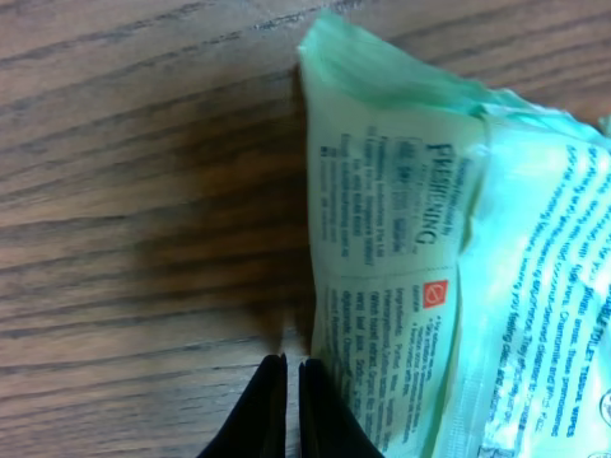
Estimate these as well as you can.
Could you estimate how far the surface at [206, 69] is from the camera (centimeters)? Around 8.5 centimeters
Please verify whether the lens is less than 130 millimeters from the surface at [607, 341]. Yes
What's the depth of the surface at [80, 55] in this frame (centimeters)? Around 8.3 centimeters
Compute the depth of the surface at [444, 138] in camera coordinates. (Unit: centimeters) Around 7.9 centimeters
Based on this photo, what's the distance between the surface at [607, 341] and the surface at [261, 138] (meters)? Around 0.094 meters
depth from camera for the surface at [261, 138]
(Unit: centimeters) Around 9.0 centimeters
